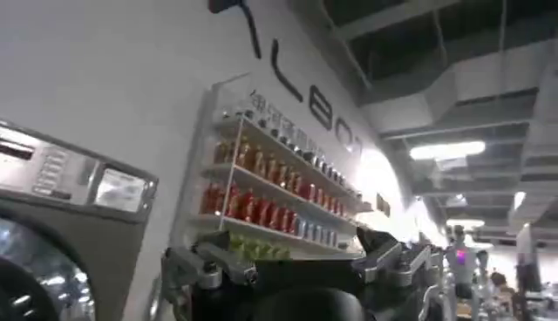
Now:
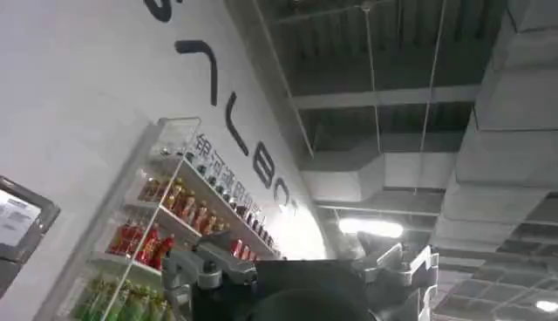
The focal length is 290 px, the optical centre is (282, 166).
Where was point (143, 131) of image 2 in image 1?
[201, 100]
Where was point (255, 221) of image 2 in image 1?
[324, 164]
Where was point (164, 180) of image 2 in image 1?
[231, 141]
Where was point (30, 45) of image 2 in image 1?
[91, 45]
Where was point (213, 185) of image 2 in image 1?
[276, 137]
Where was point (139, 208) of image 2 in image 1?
[216, 171]
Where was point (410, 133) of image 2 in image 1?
[484, 30]
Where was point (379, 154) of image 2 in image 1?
[447, 67]
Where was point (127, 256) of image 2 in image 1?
[217, 213]
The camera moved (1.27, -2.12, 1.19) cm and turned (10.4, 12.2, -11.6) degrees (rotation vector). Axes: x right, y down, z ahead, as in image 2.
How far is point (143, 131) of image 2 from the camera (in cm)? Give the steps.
In image 1: (201, 100)
Lens distortion: small
With the camera's turn undone = (201, 100) rotated by (-10.4, -12.2, 11.6) degrees = (144, 128)
Disparity in y = 128 - 131 = -3 px, too small to triangulate
Depth: about 204.0 cm
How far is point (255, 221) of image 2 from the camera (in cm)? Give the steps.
In image 1: (324, 164)
Lens distortion: small
With the camera's turn undone = (324, 164) rotated by (-10.4, -12.2, 11.6) degrees = (257, 219)
Disparity in x = 257 - 255 = 2 px, too small to triangulate
Depth: about 293.3 cm
